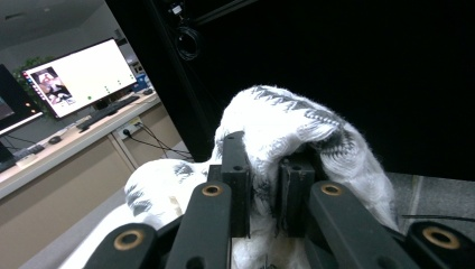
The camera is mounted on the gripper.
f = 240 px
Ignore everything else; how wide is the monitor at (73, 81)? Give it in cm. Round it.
approx. 35 cm
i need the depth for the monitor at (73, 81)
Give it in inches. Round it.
approx. 65 in
